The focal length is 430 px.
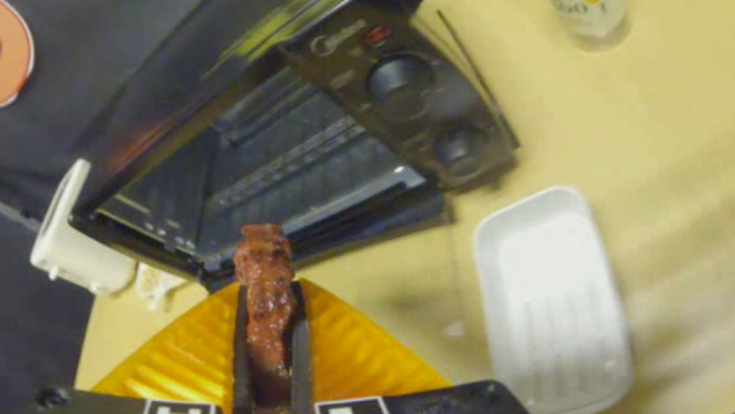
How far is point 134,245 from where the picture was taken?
338 mm

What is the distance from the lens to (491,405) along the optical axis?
76 mm

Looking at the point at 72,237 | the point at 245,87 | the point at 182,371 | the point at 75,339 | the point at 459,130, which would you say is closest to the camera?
the point at 182,371

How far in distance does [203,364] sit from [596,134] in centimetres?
28.7

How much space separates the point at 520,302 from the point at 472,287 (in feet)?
0.14

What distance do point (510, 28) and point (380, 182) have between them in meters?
0.21

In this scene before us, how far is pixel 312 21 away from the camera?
183 mm

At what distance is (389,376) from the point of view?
0.306 feet

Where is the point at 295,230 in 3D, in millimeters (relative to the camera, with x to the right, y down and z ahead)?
(-63, 25, 372)

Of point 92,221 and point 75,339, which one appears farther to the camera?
point 75,339

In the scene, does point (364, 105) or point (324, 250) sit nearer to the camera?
point (364, 105)

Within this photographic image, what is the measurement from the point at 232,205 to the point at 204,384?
0.35m

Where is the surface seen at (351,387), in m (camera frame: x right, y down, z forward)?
(-0.001, 0.047, 0.089)

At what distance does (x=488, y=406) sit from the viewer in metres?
0.08

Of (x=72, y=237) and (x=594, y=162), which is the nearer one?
(x=594, y=162)

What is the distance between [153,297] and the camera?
529 millimetres

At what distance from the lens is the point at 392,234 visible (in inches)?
14.43

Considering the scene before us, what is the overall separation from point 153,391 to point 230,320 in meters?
0.04

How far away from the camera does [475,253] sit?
289 millimetres

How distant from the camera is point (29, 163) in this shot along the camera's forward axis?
25.00 inches

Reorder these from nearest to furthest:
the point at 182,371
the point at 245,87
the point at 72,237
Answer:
the point at 182,371
the point at 245,87
the point at 72,237

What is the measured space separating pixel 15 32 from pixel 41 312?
594 millimetres

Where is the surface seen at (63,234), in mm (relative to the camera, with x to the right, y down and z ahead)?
(-443, 70, 513)
